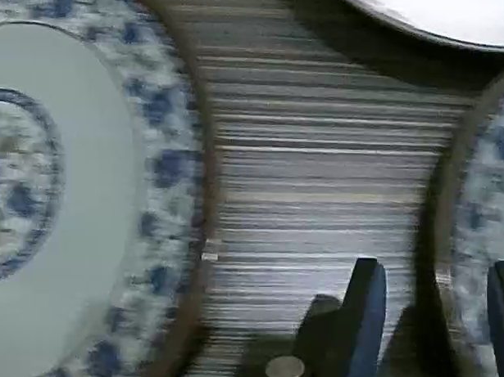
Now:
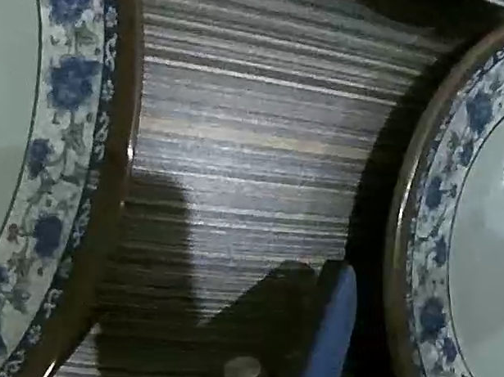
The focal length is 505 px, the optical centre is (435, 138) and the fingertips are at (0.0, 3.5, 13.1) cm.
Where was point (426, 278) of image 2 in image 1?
[477, 289]
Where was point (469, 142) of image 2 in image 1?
out of view
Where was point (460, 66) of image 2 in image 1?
[477, 109]
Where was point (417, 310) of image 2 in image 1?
[471, 317]
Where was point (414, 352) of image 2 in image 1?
[470, 353]
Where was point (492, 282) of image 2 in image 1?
out of view
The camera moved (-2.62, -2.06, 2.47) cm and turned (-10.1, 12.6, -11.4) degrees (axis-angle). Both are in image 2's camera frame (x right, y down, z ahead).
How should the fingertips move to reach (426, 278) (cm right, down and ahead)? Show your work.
In image 1: (477, 289)
Lens distortion: small
Corrected for the turn = (477, 289) rotated by (10.1, -12.6, 11.4) degrees = (345, 192)
Shift in y = 192 - 278 = -86 px
Pixels from centre = 192 - 138 = 54 px
Depth = (focal length × move down - pixels from centre × move ahead) / shift = (505 × (-2.06) - 54 × 2.47) / (-86) = (-1040.3 - 133.38) / (-86) = -1173.68 / (-86) = 13.6 cm
Right of the camera = (x - centre x) × depth / focal length = (426 - 435) × 13.6 / 505 = -0.2 cm
Down from the camera = (y - centre y) × depth / focal length = (278 - 138) × 13.6 / 505 = 3.8 cm
Offset = (right, down, depth) - fingertips = (-0.2, 3.8, 13.6) - (0.0, 3.5, 13.1) = (-0.2, 0.3, 0.5) cm
Would closing now pinch that exact spot? yes
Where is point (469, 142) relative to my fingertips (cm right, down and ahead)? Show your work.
In image 1: out of view, so can't triangulate
Depth by eye ≈ 16.1 cm
Right of the camera = (x - centre x) × depth / focal length = (469 - 435) × 16.1 / 505 = 1.1 cm
Down from the camera = (y - centre y) × depth / focal length = (142 - 138) × 16.1 / 505 = 0.1 cm
Offset = (right, down, depth) - fingertips = (1.1, 0.1, 16.1) - (0.0, 3.5, 13.1) = (1.1, -3.4, 3.0) cm
Would closing now pinch that exact spot? no
